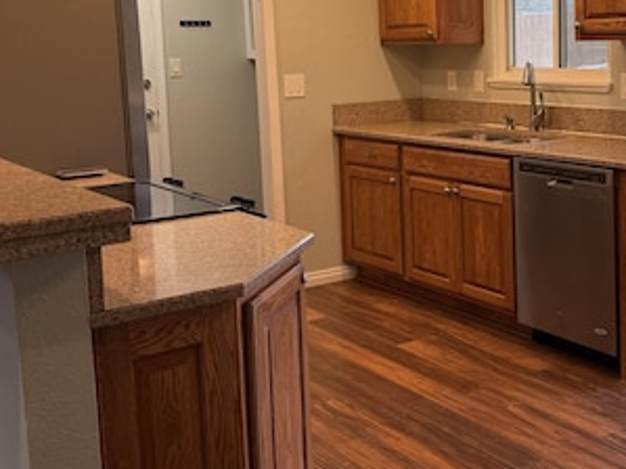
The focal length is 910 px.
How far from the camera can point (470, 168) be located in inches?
164

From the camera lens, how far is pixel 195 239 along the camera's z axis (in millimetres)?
2353

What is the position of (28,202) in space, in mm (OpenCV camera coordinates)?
(-500, -63, 1713)

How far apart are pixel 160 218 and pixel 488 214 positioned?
1.90 meters

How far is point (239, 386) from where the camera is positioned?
2.00 m

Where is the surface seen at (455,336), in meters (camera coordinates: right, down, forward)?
(0.66, 0.47, 4.25)

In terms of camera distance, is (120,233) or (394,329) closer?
(120,233)

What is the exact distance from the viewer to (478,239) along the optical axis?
419cm

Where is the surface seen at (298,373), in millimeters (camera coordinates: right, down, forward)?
(-30, 340, 2329)

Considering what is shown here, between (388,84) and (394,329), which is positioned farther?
(388,84)

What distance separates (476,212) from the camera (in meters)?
4.18

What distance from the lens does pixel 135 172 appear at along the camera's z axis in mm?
3773

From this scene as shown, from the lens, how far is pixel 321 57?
504 centimetres

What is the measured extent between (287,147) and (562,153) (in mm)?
1794

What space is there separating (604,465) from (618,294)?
31.9 inches

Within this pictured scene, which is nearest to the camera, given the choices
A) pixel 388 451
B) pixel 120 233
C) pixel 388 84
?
pixel 120 233

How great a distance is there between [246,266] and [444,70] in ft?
11.2

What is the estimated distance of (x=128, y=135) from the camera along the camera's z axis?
371 centimetres

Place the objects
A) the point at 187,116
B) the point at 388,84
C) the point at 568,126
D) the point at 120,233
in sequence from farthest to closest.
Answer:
the point at 187,116 → the point at 388,84 → the point at 568,126 → the point at 120,233

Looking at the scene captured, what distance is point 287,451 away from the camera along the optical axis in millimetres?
2276

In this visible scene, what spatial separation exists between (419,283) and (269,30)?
1570mm

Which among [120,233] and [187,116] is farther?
[187,116]

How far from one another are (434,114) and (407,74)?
0.30 metres
